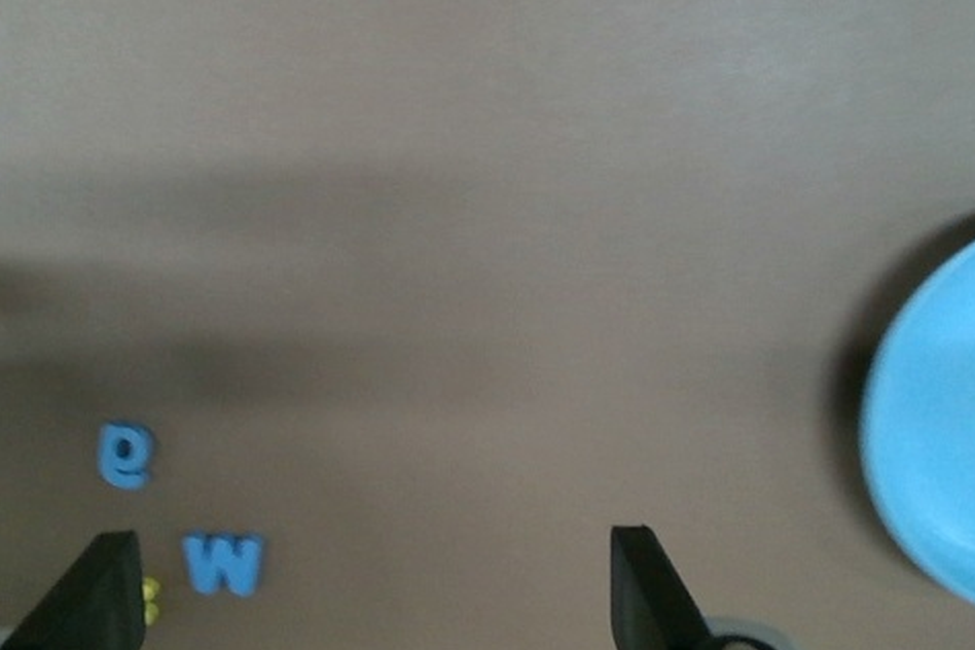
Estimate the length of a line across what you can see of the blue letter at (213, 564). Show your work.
Actual size ≈ 3.8 cm
Opposite edges: (187, 563), (259, 566)
Size in the image = √((259 - 187)² + (566 - 563)²) = 72 px
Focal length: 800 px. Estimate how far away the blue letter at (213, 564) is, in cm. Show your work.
Depth = focal length × actual size / size in the image = 800 × 3.8 / 72 = 42.2 cm
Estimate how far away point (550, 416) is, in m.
0.390
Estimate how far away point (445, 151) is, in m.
0.374
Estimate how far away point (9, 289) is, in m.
0.401
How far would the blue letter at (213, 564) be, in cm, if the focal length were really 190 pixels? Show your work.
Depth = focal length × actual size / size in the image = 190 × 3.8 / 72 = 10.0 cm
